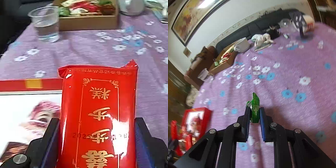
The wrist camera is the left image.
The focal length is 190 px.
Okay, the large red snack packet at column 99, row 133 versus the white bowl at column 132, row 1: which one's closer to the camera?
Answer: large red snack packet
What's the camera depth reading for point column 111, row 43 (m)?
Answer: 0.408
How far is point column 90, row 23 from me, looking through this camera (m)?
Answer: 0.467
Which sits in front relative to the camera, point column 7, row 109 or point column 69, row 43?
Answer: point column 7, row 109
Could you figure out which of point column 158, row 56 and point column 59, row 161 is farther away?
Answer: point column 158, row 56
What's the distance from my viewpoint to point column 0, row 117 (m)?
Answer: 0.260
